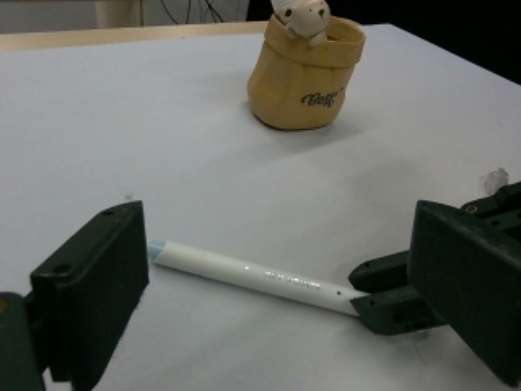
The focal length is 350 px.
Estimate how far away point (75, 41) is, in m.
0.400
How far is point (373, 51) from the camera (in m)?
0.502
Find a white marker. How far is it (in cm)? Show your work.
Pixel: (246, 274)
Opposite edges: (252, 289), (258, 264)
Apparent size = sqrt((258 - 252)^2 + (289 - 264)^2) = 26 px
Real size: about 1.3 cm
Depth = focal length * real size / apparent size = 350 * 1.3 / 26 = 17.5 cm
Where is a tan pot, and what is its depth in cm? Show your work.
Pixel: (302, 74)
Opposite edges: (260, 56), (346, 86)
Apparent size = sqrt((346 - 260)^2 + (86 - 56)^2) = 91 px
Real size: about 7.4 cm
Depth = focal length * real size / apparent size = 350 * 7.4 / 91 = 28.5 cm
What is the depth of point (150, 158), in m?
0.245
